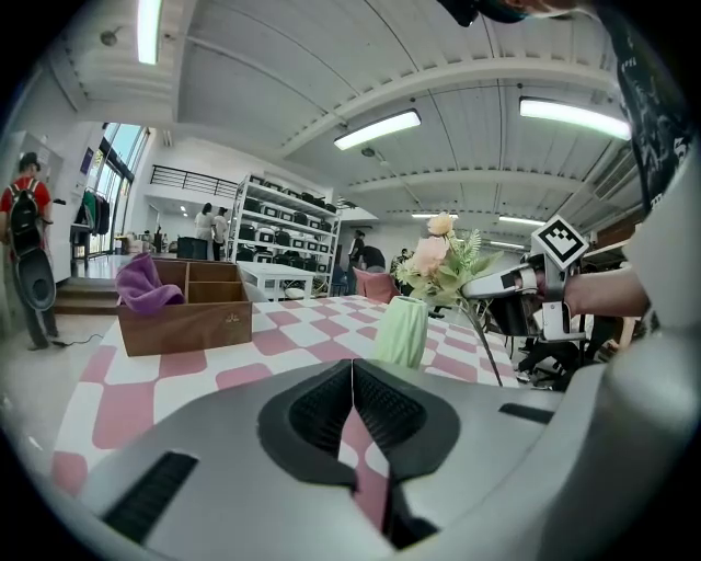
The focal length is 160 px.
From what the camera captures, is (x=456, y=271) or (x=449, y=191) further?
(x=449, y=191)

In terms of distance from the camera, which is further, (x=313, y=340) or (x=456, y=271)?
(x=313, y=340)

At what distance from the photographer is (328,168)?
3154 mm

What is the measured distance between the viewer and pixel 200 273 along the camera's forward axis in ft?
0.820

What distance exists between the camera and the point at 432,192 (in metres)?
3.341

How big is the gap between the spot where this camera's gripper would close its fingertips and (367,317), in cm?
37.6

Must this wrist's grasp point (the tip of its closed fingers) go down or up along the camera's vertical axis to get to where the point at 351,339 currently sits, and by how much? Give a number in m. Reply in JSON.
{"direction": "down", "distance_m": 0.069}

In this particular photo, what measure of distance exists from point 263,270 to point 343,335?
4.509ft

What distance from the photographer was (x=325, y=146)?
239.5 cm

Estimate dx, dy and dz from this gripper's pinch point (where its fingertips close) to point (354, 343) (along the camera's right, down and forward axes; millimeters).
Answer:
(1, 72, 199)

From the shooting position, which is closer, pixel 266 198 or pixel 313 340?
pixel 313 340

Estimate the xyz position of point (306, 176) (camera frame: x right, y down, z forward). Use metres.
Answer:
(-0.920, -2.164, 3.104)

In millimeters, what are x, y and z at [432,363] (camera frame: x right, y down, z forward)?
(150, 153, 264)

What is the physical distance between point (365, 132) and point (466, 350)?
2.284 metres

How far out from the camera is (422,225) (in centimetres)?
457.6

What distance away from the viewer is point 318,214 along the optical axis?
131.33 inches

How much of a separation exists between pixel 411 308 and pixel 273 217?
275.1 centimetres

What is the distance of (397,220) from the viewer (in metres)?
4.949

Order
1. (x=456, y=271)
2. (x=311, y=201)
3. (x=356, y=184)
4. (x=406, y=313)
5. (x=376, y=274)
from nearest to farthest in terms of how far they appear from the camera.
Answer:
(x=406, y=313) < (x=456, y=271) < (x=376, y=274) < (x=311, y=201) < (x=356, y=184)

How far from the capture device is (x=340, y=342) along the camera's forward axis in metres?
0.305

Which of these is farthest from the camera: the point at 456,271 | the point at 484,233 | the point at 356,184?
the point at 484,233

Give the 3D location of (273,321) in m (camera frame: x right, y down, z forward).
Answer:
(-0.168, 0.093, 0.338)

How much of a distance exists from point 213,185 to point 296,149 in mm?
5791

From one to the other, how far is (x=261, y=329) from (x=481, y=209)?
5184 mm

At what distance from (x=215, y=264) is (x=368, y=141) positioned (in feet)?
9.570

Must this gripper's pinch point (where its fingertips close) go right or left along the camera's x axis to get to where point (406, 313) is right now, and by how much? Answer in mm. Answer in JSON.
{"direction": "right", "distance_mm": 47}

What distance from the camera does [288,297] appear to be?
178.9cm
